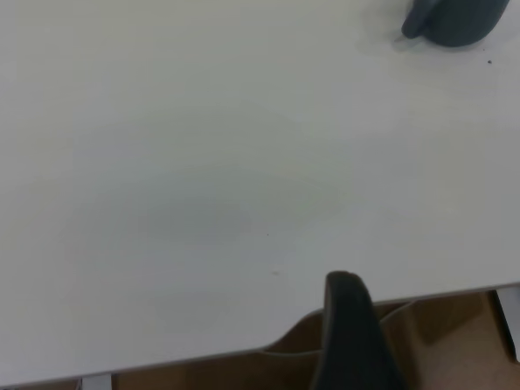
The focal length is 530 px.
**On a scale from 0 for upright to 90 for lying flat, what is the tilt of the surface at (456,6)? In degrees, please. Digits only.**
4

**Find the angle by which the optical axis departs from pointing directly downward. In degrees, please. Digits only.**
24

